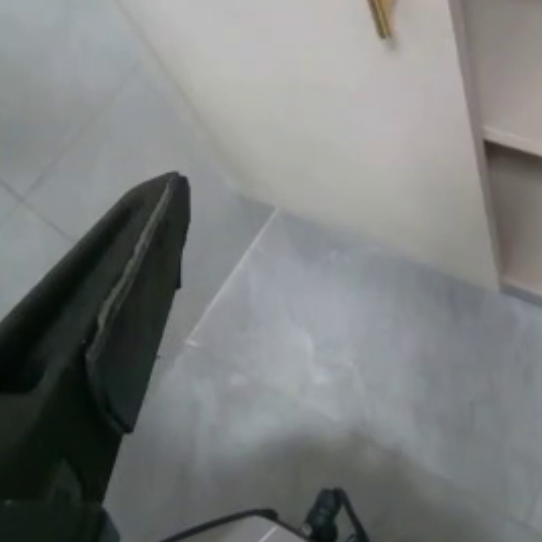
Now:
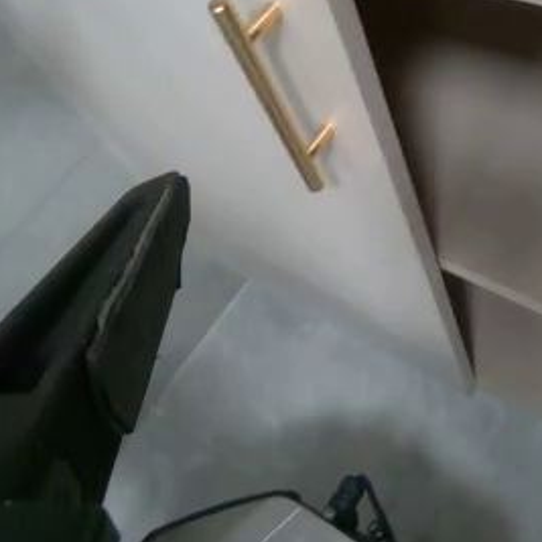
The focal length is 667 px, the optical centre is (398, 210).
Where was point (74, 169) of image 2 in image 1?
[118, 88]
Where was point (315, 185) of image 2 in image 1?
[385, 34]
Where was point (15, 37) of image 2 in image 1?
out of view
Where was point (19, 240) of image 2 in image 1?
[71, 156]
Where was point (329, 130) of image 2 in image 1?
out of view
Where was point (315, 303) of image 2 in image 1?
[347, 218]
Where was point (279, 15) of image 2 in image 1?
out of view
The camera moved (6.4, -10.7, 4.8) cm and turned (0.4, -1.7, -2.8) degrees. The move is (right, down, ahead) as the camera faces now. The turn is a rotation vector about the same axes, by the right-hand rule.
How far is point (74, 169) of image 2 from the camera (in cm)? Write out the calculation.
In image 1: (118, 88)
Lens distortion: small
Corrected for the turn = (118, 88) rotated by (-0.4, 1.7, 2.8) degrees = (147, 81)
Parallax in y = 81 - 169 = -88 px
Pixels from centre = 81 - 210 = -129 px
Depth = (focal length * move down - pixels from centre * move ahead) / parallax = (667 * (-10.7) - (-129) * 4.8) / (-88) = (-7136.9 - (-619.2)) / (-88) = -6517.7 / (-88) = 74.1 cm
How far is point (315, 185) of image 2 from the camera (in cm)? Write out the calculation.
In image 1: (385, 34)
Lens distortion: small
Corrected for the turn = (385, 34) rotated by (-0.4, 1.7, 2.8) degrees = (413, 39)
Parallax in y = 39 - 185 = -146 px
Pixels from centre = 39 - 210 = -171 px
Depth = (focal length * move down - pixels from centre * move ahead) / parallax = (667 * (-10.7) - (-171) * 4.8) / (-146) = (-7136.9 - (-820.8)) / (-146) = -6316.1 / (-146) = 43.3 cm
